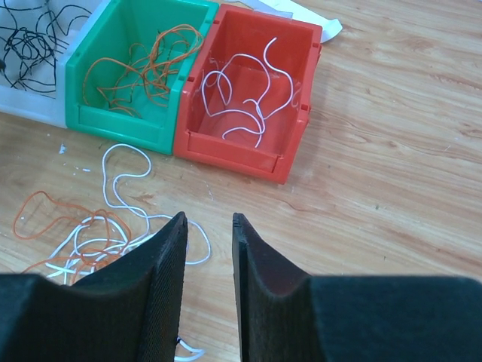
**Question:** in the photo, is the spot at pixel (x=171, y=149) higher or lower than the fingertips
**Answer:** Higher

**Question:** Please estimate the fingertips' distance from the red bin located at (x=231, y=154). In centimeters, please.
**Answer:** About 18.1 centimeters

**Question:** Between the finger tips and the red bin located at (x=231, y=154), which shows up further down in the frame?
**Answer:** The finger tips

